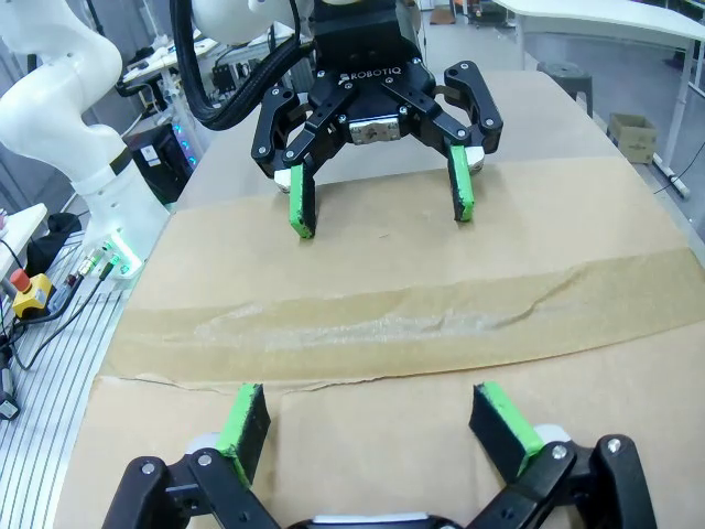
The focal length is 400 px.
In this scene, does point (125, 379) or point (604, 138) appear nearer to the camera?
point (125, 379)

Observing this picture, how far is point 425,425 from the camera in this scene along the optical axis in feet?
0.49

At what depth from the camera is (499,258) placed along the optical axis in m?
0.20

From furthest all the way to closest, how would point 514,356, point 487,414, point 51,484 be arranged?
point 51,484 > point 514,356 > point 487,414

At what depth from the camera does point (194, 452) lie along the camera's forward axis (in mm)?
101

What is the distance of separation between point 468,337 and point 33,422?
2.217 ft

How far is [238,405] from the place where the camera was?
0.12 meters

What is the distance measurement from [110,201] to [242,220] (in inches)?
17.91

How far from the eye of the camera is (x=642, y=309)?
14.1 centimetres

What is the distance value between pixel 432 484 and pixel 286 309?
10.0 centimetres

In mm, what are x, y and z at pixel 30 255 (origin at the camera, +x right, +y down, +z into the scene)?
(-757, -41, 715)

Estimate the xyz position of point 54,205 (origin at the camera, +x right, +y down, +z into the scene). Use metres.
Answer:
(-2.602, -0.587, 2.751)

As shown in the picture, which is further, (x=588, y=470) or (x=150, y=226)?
(x=150, y=226)

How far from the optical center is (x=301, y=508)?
0.435 feet

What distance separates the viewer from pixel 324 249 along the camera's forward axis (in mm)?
219

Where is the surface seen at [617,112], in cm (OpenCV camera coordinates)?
(137.7, -83.2, 163.2)

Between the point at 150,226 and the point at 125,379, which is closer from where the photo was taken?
the point at 125,379

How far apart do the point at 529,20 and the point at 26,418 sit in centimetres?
166.9

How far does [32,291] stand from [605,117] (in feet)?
8.11

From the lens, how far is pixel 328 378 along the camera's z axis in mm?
153

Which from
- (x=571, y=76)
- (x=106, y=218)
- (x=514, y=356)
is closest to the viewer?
(x=514, y=356)

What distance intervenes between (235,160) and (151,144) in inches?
56.90

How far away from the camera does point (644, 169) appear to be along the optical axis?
1.65 metres
